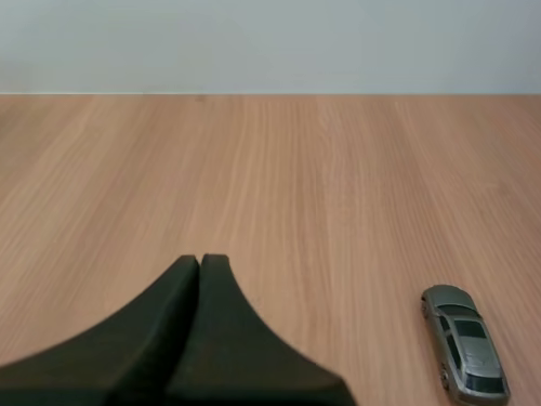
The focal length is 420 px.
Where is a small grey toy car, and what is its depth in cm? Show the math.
Location: (474, 378)
Edges: (438, 356), (490, 338)
Apparent span = sqrt((490 - 438)**2 + (356 - 338)**2) = 55 px
Real span ~ 2.7 cm
Depth = focal length * real span / apparent span = 420 * 2.7 / 55 = 20.6 cm
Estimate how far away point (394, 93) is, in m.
0.473
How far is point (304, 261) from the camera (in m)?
0.281
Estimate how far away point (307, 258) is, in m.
0.283
